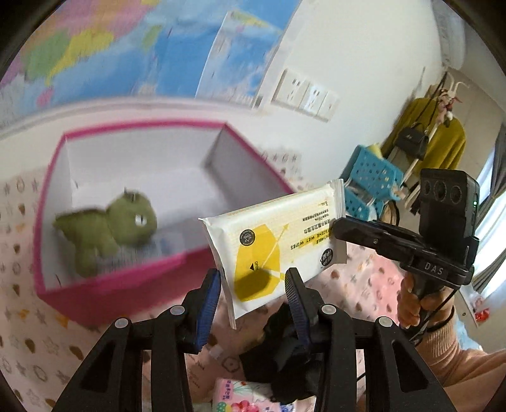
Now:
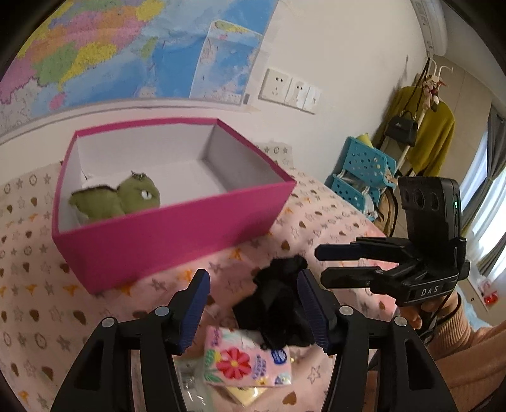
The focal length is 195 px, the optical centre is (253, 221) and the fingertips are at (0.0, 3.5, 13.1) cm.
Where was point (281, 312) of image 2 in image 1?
[293, 369]
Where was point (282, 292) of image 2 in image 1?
[296, 350]
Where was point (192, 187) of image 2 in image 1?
[193, 199]
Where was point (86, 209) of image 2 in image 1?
[73, 234]
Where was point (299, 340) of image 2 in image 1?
[305, 392]
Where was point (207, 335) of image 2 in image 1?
[218, 387]
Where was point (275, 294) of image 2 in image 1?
[289, 353]
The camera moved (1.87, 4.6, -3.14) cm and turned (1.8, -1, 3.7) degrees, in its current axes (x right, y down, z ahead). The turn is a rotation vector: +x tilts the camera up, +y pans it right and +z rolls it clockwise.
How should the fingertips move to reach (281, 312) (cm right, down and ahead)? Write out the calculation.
Same point in image 1: (293, 369)
Lens distortion: too large to triangulate
Depth by eye: about 14.6 cm
Right of the camera: about 2.3 cm
Down from the camera: about 7.4 cm
Offset = (right, down, depth) - fingertips = (2.3, 7.4, 14.6) - (0.0, 3.5, 13.1) = (2.3, 3.9, 1.5) cm
Would closing now pinch that exact spot? no
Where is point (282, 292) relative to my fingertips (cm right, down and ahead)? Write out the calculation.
Same point in image 1: (296, 350)
Lens distortion: too large to triangulate
Depth by eye: about 15.5 cm
Right of the camera: about 2.4 cm
Down from the camera: about 5.9 cm
Offset = (right, down, depth) - fingertips = (2.4, 5.9, 15.5) - (0.0, 3.5, 13.1) = (2.4, 2.4, 2.4) cm
Would closing now pinch that exact spot? no
